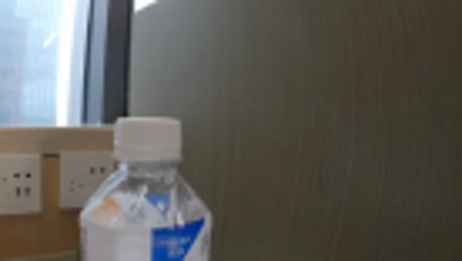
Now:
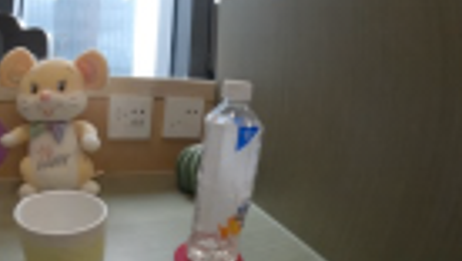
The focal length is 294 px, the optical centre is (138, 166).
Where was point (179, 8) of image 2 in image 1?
[92, 45]
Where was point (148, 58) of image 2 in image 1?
[63, 105]
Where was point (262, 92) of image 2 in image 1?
[195, 136]
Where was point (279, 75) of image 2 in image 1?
[221, 108]
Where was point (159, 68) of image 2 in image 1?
[71, 116]
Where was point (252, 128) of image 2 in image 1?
[185, 229]
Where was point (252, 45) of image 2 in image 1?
[177, 69]
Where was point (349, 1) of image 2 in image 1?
out of view
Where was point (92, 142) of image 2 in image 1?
out of view
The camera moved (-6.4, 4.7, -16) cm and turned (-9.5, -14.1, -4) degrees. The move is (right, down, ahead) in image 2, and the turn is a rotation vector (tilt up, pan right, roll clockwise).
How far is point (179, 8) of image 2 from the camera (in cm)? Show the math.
Match in image 1: (92, 45)
Lens distortion: too large to triangulate
Depth ≈ 113.3 cm
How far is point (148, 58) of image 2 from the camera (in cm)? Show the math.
Match in image 1: (63, 105)
Lens distortion: too large to triangulate
Depth ≈ 122.1 cm
